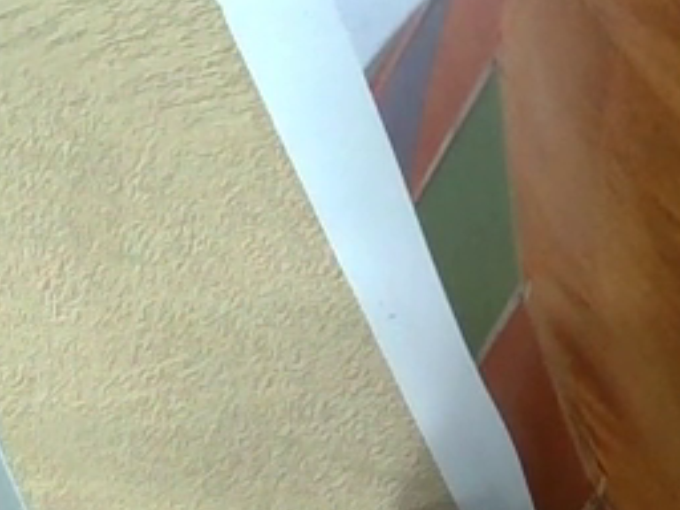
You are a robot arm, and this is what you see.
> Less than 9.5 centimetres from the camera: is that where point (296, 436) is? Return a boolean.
false
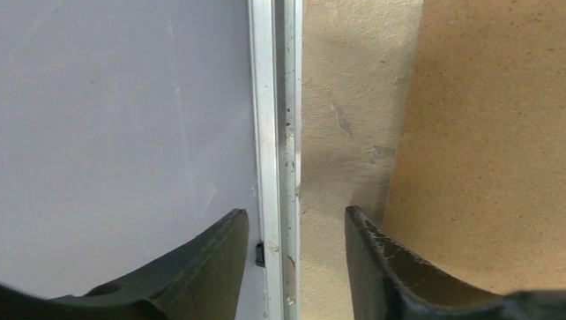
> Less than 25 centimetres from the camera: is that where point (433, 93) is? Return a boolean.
true
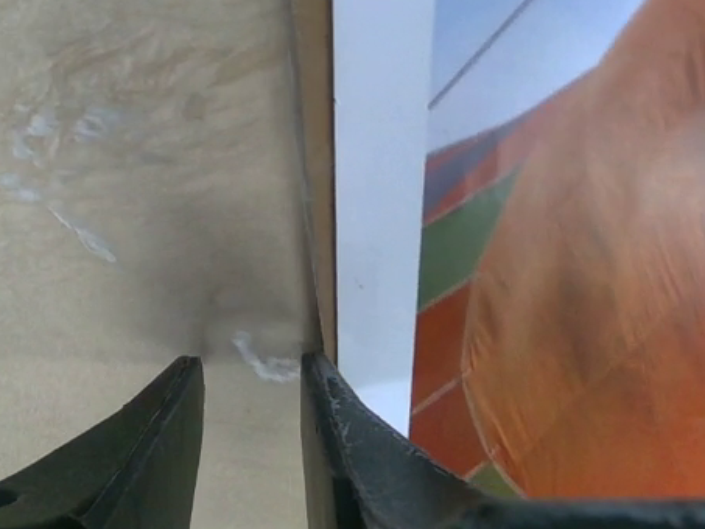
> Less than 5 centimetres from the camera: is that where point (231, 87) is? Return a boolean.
false
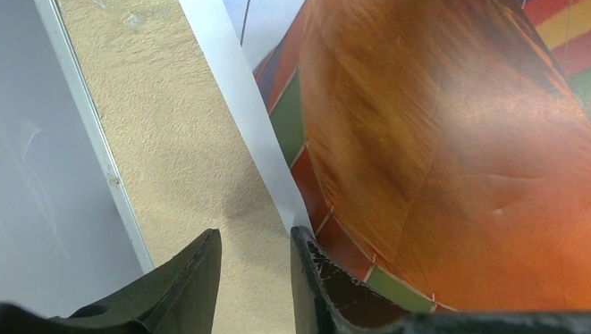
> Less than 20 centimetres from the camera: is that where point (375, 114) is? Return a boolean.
true
